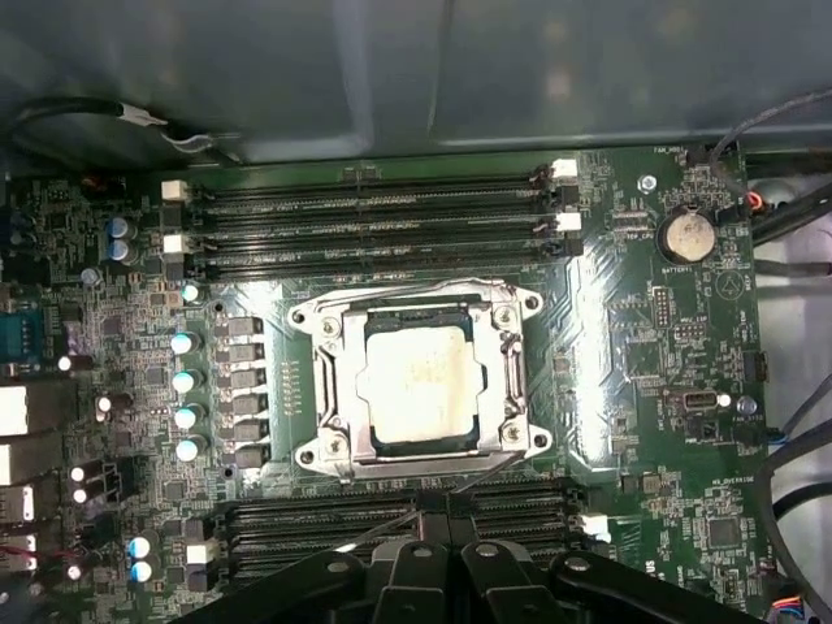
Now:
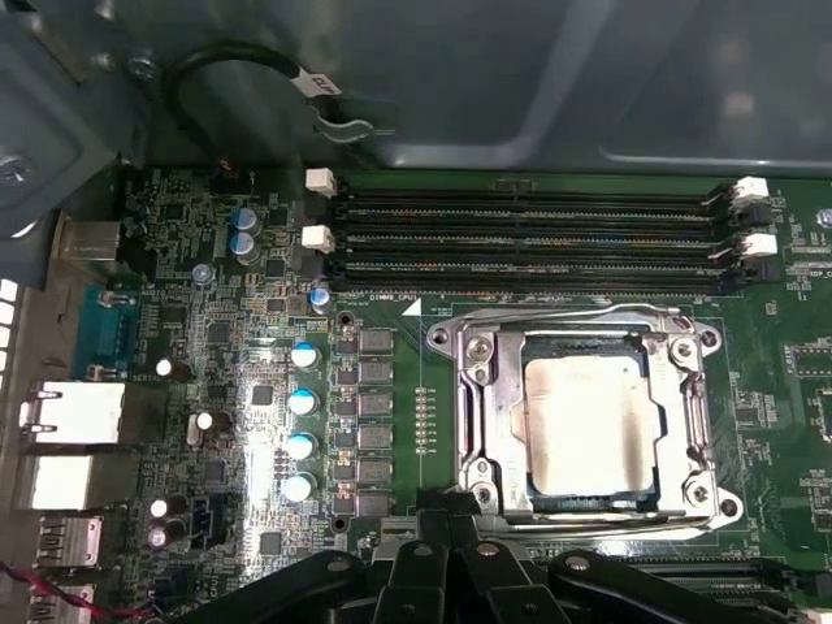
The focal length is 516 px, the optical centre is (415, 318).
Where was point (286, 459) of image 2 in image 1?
[178, 426]
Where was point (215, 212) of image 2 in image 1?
[94, 218]
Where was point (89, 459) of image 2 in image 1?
[8, 447]
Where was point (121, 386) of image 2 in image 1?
[23, 390]
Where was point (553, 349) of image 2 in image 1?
[394, 321]
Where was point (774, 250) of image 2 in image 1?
[577, 226]
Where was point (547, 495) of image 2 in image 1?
[387, 443]
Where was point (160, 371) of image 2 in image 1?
[62, 367]
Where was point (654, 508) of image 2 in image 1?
[475, 447]
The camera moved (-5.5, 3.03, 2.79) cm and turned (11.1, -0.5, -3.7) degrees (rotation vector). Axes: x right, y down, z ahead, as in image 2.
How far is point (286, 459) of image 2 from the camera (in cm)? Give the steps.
In image 1: (178, 426)
Lens distortion: small
Without the rotation = (178, 426) rotated by (-11.1, 0.5, 3.7) degrees = (159, 519)
Disparity in x = 159 - 286 = -127 px
Pixels from centre = 159 - 415 = -256 px
Depth = (focal length * move right - pixels from centre * move ahead) / disparity = (516 * (-5.5) - (-256) * 2.79) / (-127) = (-2838 - (-714.24)) / (-127) = -2123.76 / (-127) = 16.7 cm
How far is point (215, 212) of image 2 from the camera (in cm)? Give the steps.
In image 1: (94, 218)
Lens distortion: small
Without the rotation = (94, 218) rotated by (-11.1, 0.5, 3.7) degrees = (111, 300)
Disparity in x = 111 - 215 = -104 px
Pixels from centre = 111 - 415 = -304 px
Depth = (focal length * move right - pixels from centre * move ahead) / disparity = (516 * (-5.5) - (-304) * 2.79) / (-104) = (-2838 - (-848.16)) / (-104) = -1989.84 / (-104) = 19.1 cm
